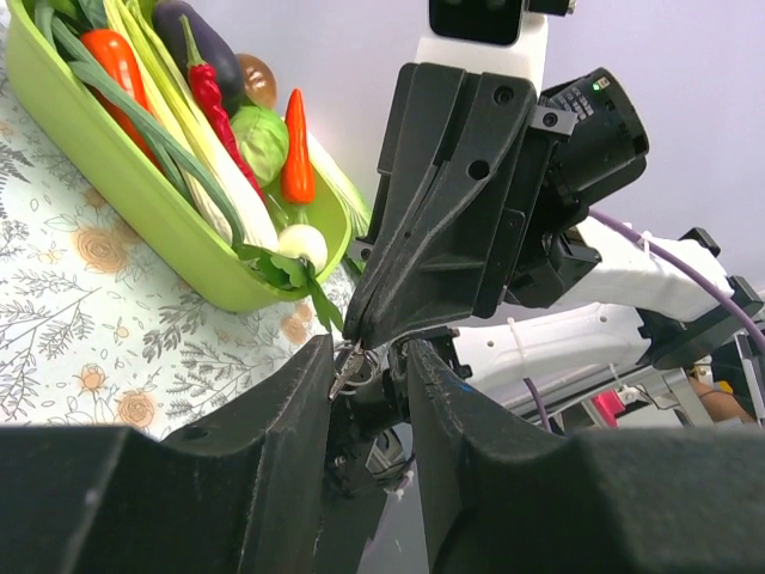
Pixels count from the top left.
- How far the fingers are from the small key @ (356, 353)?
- 6 millimeters
